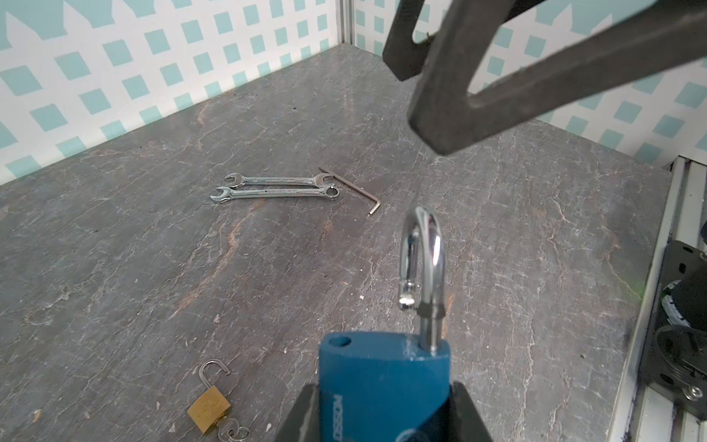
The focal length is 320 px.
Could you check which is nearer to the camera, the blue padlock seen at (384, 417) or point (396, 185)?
the blue padlock seen at (384, 417)
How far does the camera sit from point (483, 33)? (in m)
approx. 0.067 meters
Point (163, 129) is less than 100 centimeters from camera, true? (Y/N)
Y
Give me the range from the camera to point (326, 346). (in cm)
approx. 9.1 centimeters
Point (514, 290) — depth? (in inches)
approx. 13.0 inches
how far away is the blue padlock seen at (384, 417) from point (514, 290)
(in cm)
approx. 30.0 centimeters
